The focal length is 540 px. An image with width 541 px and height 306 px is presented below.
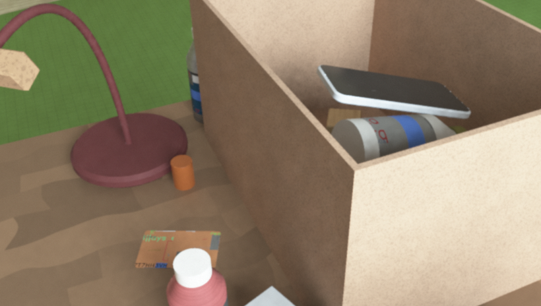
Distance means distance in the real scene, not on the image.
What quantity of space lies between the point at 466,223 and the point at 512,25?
217mm

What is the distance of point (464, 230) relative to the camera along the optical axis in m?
0.438

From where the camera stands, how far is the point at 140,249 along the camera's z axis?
592 millimetres

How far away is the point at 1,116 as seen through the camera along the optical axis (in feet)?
6.441

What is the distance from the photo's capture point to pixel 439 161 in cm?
37.4

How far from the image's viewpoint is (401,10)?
0.687 m

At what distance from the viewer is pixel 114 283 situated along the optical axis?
21.88 inches

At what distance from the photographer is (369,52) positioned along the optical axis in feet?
2.574

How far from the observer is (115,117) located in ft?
2.531

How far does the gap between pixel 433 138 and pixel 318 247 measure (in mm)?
148

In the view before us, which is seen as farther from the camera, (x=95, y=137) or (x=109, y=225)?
(x=95, y=137)

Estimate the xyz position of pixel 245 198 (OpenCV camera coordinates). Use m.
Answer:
(-0.029, 0.053, 0.632)

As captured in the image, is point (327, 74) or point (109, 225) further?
point (109, 225)

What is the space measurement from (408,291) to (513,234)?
10.7cm

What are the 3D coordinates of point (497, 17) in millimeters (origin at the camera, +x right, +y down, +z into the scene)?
(226, -135, 542)

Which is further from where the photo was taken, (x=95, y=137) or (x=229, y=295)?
(x=95, y=137)

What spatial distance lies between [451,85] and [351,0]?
18.4 cm
